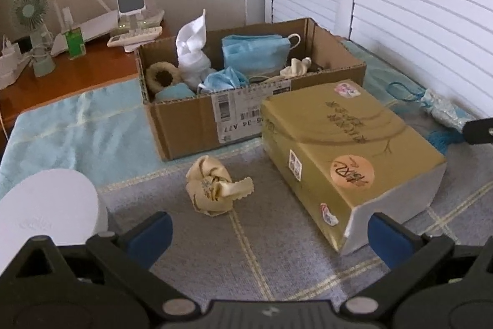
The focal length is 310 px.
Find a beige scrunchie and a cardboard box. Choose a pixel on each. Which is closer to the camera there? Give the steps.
Beige scrunchie: at (159, 67), depth ≈ 34.3 cm
Cardboard box: at (349, 157), depth ≈ 20.4 cm
Comparison: 20.4 < 34.3
Closer: cardboard box
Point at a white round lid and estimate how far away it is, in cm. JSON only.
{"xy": [57, 203], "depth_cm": 16.0}
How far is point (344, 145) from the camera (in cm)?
21.4
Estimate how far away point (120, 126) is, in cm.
33.4
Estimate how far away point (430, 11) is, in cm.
36.3
